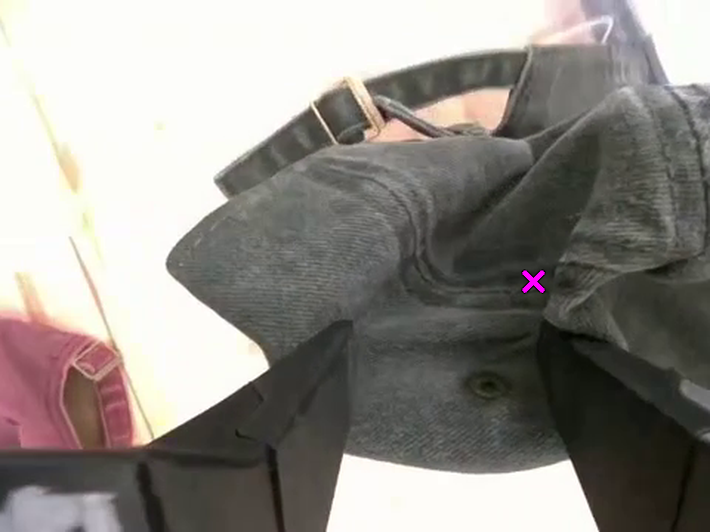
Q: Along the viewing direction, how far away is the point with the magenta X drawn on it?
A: 12.0 cm
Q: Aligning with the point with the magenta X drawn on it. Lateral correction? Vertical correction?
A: right by 1.9 cm and up by 0.9 cm
